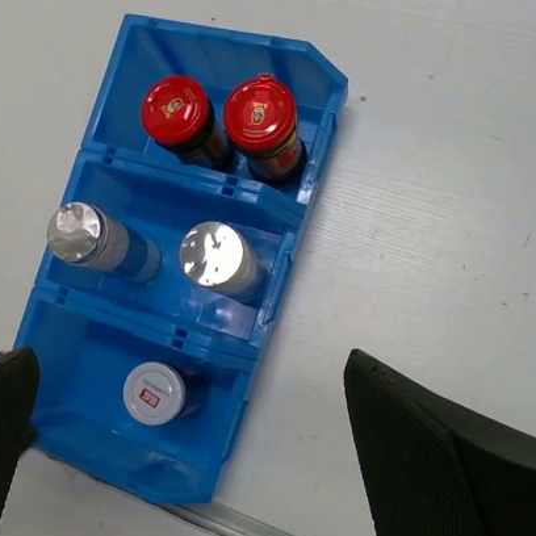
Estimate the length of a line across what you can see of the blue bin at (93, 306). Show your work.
Real size ≈ 45.3 cm
Edges: (96, 476), (242, 33)
Size in the image = √((242 − 96)² + (476 − 33)²) = 466 px
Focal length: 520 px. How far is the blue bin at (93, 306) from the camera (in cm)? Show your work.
Distance = focal length × real size / size in the image = 520 × 45.3 / 466 = 50.5 cm
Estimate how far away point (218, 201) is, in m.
0.514
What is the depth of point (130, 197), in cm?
62.9
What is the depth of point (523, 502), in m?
0.063
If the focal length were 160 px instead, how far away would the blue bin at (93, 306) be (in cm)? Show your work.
Distance = focal length × real size / size in the image = 160 × 45.3 / 466 = 15.6 cm
